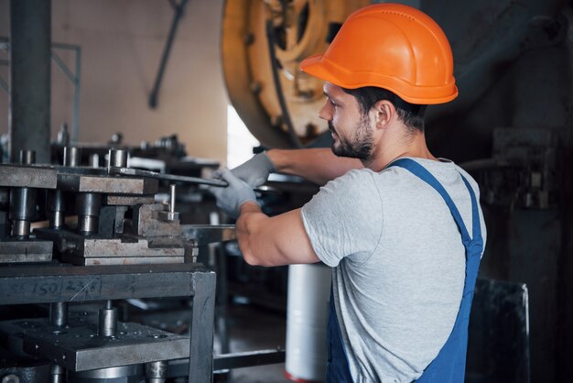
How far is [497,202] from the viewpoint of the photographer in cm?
204

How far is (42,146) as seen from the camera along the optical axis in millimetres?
3232

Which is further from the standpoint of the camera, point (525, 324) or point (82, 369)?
point (525, 324)

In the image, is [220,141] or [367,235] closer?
[367,235]

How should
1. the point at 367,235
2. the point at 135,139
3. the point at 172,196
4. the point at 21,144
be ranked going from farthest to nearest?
the point at 135,139
the point at 21,144
the point at 172,196
the point at 367,235

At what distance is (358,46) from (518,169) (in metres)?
0.84

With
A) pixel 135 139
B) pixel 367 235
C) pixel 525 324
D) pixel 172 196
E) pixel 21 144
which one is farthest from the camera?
pixel 135 139

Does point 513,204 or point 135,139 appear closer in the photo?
point 513,204

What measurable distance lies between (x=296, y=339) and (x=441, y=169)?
1.19m

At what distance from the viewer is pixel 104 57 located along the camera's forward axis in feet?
25.6

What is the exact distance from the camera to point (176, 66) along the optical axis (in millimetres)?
8195

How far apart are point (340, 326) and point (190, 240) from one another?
0.33 metres

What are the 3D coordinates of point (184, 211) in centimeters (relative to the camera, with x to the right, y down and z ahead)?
(-48, 9, 352)

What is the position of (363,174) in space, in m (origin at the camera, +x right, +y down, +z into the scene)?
(0.13, -0.03, 1.21)

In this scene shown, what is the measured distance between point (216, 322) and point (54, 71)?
479 cm

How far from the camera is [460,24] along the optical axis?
6.58ft

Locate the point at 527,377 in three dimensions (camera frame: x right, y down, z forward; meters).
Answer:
(0.59, 0.45, 1.82)

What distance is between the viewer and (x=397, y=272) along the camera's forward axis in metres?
1.24

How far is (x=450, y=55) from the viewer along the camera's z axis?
138 cm

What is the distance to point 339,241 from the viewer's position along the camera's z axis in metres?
1.20

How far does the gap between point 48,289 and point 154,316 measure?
2420 mm

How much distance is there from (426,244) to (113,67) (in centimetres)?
705

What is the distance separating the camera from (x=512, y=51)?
6.63ft
